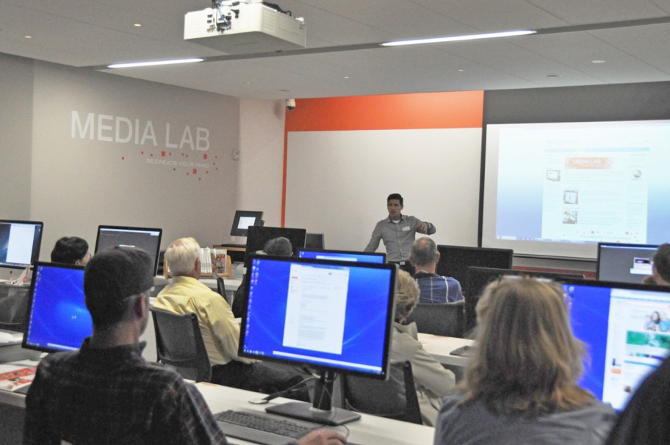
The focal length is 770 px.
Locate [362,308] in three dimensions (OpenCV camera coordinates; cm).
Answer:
(9, 28, 248)

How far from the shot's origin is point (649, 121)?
8363 millimetres

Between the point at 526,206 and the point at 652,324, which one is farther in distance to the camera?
the point at 526,206

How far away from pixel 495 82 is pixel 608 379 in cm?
657

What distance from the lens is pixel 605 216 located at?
28.3 feet

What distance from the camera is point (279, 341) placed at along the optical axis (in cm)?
262

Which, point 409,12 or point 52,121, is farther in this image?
point 52,121

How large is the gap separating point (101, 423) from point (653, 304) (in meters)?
1.46

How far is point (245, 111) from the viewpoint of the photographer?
36.0 feet

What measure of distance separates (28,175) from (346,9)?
4428mm

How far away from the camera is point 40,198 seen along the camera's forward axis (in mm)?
8350

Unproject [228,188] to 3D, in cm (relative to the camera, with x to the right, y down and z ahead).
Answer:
(-148, -47, 1077)

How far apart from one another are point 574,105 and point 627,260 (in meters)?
4.06

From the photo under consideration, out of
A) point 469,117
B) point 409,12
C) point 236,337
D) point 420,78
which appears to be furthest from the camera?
point 469,117

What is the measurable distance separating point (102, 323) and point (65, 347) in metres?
1.27

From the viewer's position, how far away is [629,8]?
17.0ft

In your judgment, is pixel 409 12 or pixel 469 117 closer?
pixel 409 12

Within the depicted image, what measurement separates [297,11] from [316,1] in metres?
0.32

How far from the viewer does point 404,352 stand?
293 cm

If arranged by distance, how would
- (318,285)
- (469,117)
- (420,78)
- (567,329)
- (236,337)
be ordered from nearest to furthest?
(567,329) < (318,285) < (236,337) < (420,78) < (469,117)

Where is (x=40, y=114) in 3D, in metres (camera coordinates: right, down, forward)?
(-3.15, -1.15, 8.29)

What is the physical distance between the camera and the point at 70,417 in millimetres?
1801

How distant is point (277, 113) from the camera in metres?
11.5
